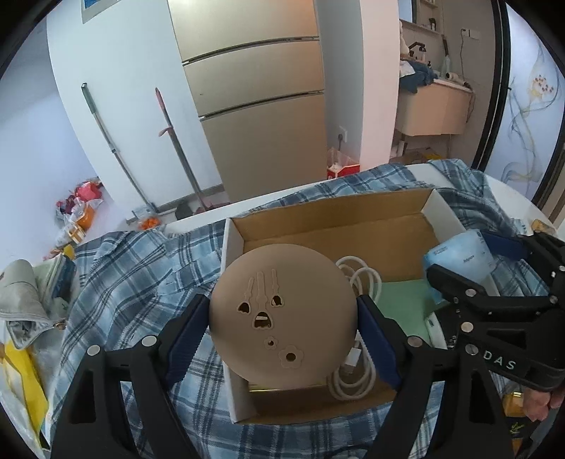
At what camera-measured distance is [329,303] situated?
102 mm

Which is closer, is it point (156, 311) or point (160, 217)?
point (156, 311)

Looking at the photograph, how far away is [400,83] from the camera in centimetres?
84.2

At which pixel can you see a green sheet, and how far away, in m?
(402, 304), 0.167 m

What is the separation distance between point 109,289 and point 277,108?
0.83 m

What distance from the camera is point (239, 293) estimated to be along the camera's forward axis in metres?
0.11

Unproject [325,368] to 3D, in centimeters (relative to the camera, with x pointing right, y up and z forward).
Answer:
(2.2, -6.6, 9.4)

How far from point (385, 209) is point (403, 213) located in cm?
3.0

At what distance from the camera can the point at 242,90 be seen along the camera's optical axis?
0.67 meters

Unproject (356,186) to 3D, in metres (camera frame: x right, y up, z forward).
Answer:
(0.106, 0.074, 0.294)

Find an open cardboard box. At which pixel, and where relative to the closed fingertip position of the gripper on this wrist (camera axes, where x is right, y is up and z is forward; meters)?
[332,230], offset (0.055, 0.044, 0.106)

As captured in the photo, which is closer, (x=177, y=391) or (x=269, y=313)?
(x=269, y=313)

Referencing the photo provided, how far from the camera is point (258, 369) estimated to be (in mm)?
94

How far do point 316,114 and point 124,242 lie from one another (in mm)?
866

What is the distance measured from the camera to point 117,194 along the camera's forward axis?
1274mm

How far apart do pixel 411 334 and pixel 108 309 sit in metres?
0.31

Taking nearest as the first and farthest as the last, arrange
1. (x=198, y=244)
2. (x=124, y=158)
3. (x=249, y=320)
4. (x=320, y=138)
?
(x=249, y=320) < (x=198, y=244) < (x=320, y=138) < (x=124, y=158)

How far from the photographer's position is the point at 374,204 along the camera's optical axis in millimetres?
220

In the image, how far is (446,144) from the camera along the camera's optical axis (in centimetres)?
146.3
